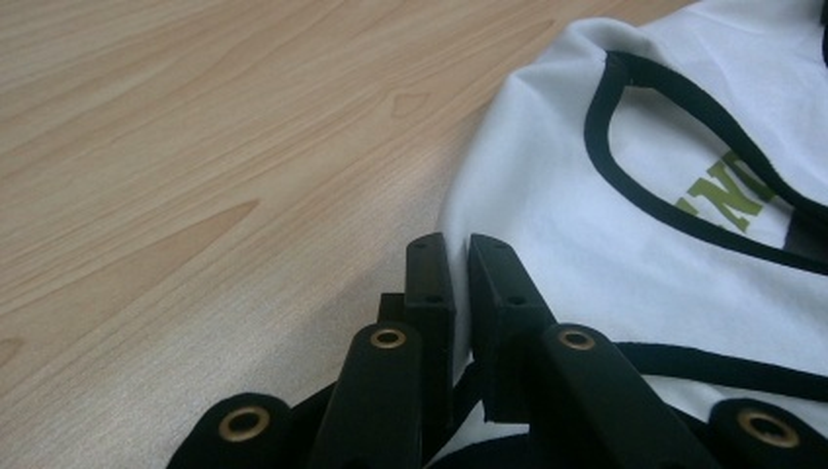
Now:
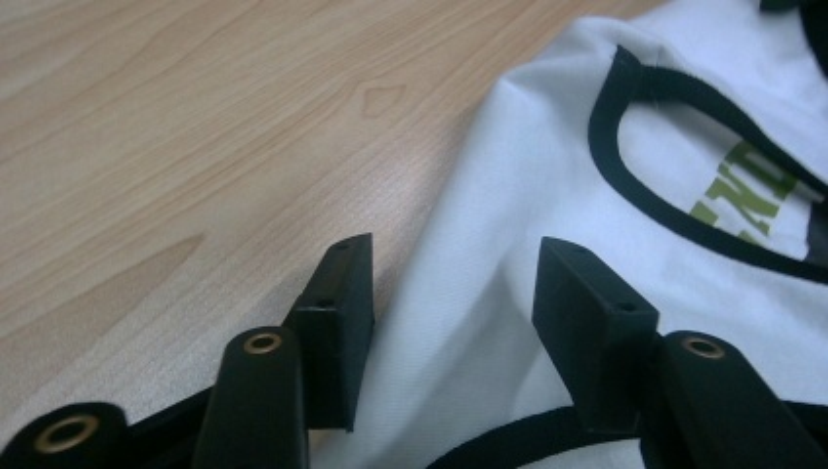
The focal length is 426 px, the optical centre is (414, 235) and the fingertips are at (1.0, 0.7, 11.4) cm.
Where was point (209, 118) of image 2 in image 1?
[269, 113]
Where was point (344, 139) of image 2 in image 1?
[375, 133]
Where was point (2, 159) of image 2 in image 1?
[116, 138]
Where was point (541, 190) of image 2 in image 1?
[539, 179]
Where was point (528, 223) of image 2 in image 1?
[526, 207]
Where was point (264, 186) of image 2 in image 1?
[308, 166]
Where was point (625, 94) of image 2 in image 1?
[617, 90]
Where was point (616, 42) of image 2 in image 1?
[607, 39]
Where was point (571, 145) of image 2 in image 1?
[567, 140]
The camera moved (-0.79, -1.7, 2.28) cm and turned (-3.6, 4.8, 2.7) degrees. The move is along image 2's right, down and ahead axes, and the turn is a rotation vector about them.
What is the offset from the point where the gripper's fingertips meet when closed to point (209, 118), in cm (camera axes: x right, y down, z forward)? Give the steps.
Match in image 1: (269, 113)
Lens distortion: small
Without the rotation = (269, 113) rotated by (3.6, -4.8, -2.7) degrees = (218, 87)
Disparity in y = 87 - 118 = -31 px
Pixels from centre = 87 - 235 = -148 px
Depth = (focal length * move down - pixels from centre * move ahead) / disparity = (426 * (-1.7) - (-148) * 2.28) / (-31) = (-724.2 - (-337.44)) / (-31) = -386.76 / (-31) = 12.5 cm
Right of the camera = (x - centre x) * depth / focal length = (209 - 414) * 12.5 / 426 = -6.0 cm
Down from the camera = (y - centre y) * depth / focal length = (118 - 235) * 12.5 / 426 = -3.4 cm
From the fingertips = (right, down, depth) - fingertips = (-6.0, -3.4, 12.5) - (1.0, 0.7, 11.4) = (-7.0, -4.1, 1.1) cm
Is that point where the fingertips would close? no
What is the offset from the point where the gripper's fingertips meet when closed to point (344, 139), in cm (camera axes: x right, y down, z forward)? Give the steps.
Match in image 1: (375, 133)
Lens distortion: small
Without the rotation = (375, 133) rotated by (3.6, -4.8, -2.7) degrees = (332, 106)
Disparity in y = 106 - 139 = -33 px
Pixels from centre = 106 - 235 = -129 px
Depth = (focal length * move down - pixels from centre * move ahead) / disparity = (426 * (-1.7) - (-129) * 2.28) / (-33) = (-724.2 - (-294.12)) / (-33) = -430.08 / (-33) = 13.0 cm
Right of the camera = (x - centre x) * depth / focal length = (344 - 414) * 13.0 / 426 = -2.1 cm
Down from the camera = (y - centre y) * depth / focal length = (139 - 235) * 13.0 / 426 = -2.9 cm
From the fingertips = (right, down, depth) - fingertips = (-2.1, -2.9, 13.0) - (1.0, 0.7, 11.4) = (-3.1, -3.6, 1.6) cm
Is that point where the fingertips would close? no
